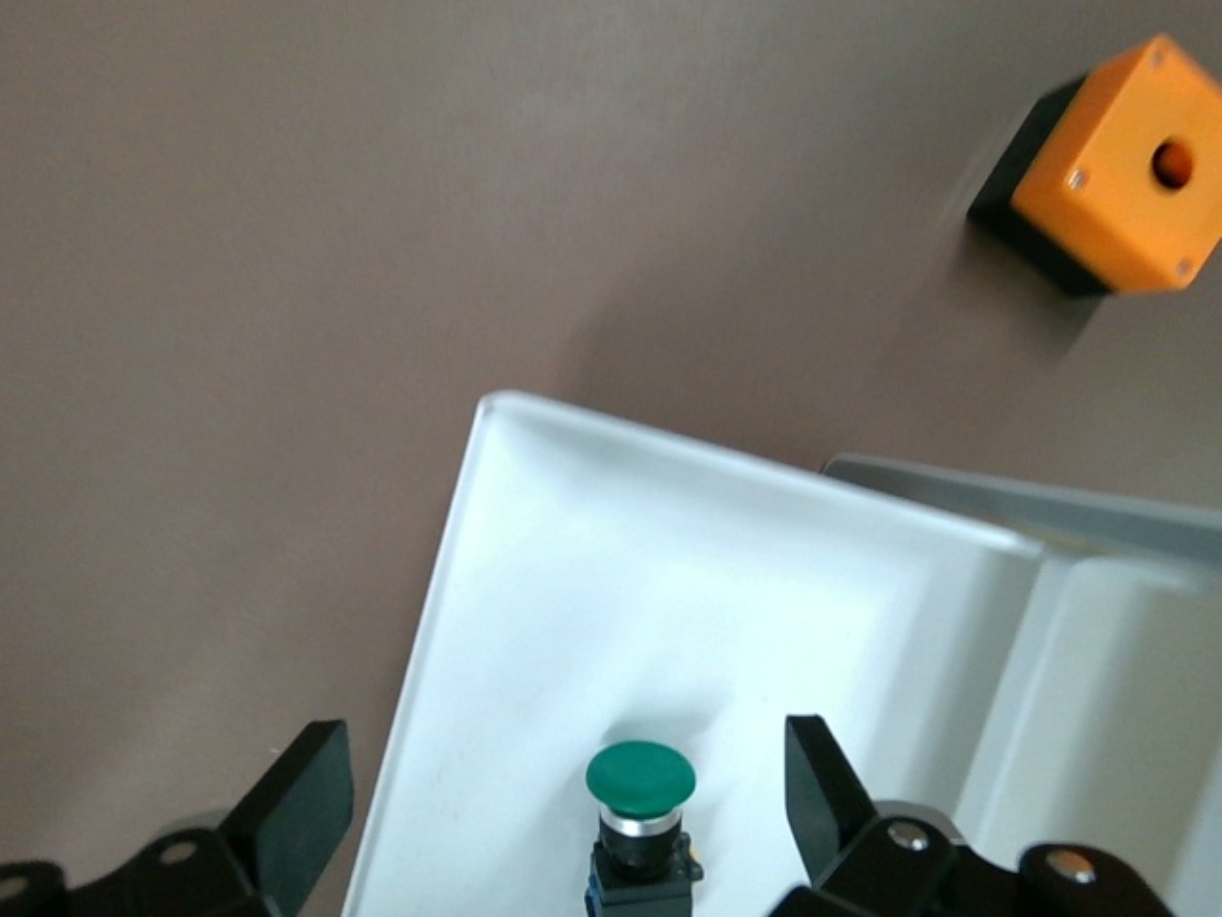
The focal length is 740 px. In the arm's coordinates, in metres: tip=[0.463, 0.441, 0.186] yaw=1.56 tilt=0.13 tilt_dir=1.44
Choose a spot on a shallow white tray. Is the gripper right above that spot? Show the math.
Shallow white tray: at (611, 575)
Going straight down, the gripper lands at: (544, 587)
Error right in the picture: about 0.025 m
Error up in the picture: about 0.002 m
Picture right, in the arm's axes = (cos(yaw), sin(yaw)) = (cos(1.56), sin(1.56)) = (0.011, 1.000)
Picture up, in the arm's axes = (-sin(yaw), cos(yaw)) = (-1.000, 0.011)
Move = error right * picture right + error up * picture up = 0.025 * (0.011, 1.000) + 0.002 * (-1.000, 0.011) = (-0.002, 0.025) m
New position = tip + move = (0.463, 0.441) + (-0.002, 0.025) = (0.461, 0.466) m
Distance to move = sqrt((-0.002)^2 + 0.025^2) = 0.025 m
Lined up (within 0.02 m)? 0.025 >= 0.02, so no
